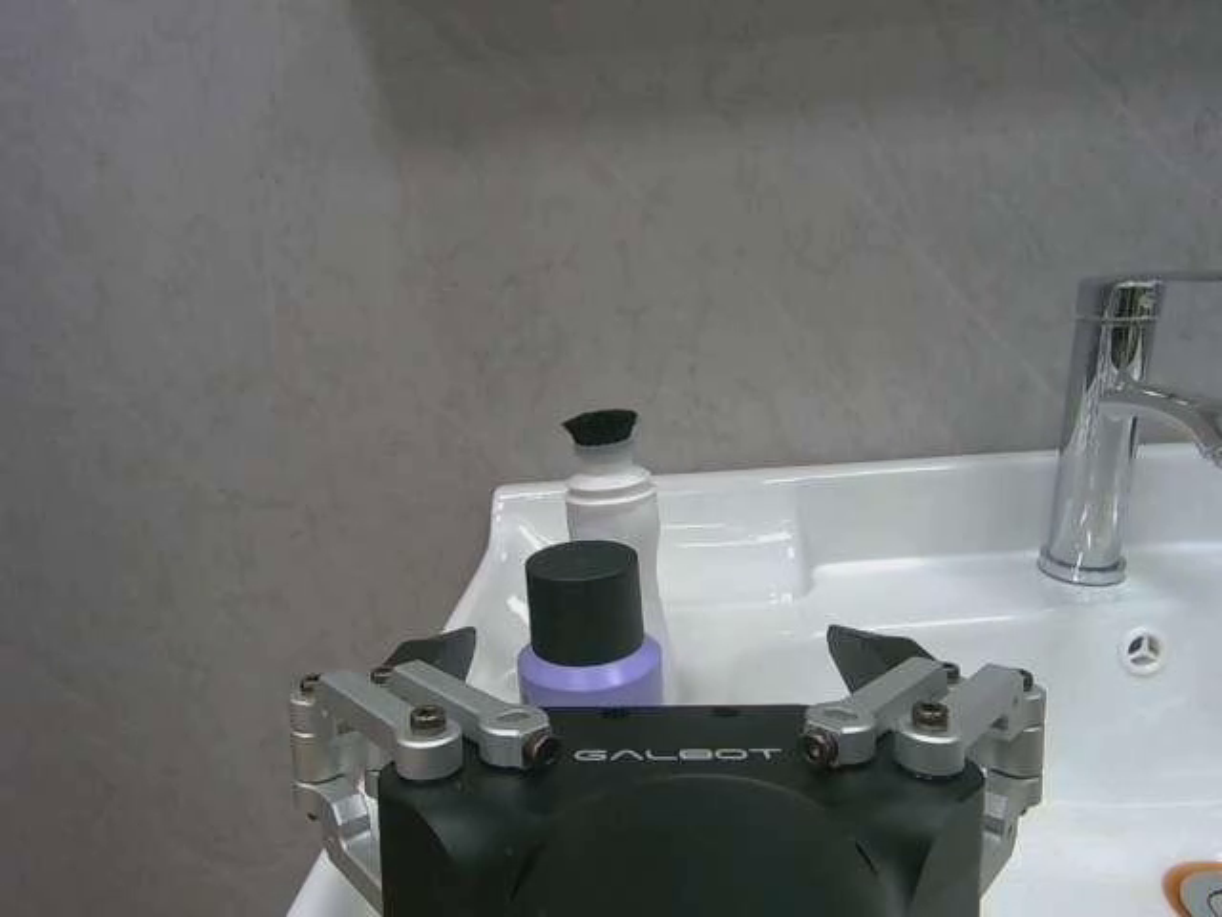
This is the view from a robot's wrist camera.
Confirm or deny: the black cap at <583, 583> is wider than 0.01 m. Yes or no?
yes
what depth is the purple bottle at <592, 658> at
Answer in metres. Digits only.
0.216
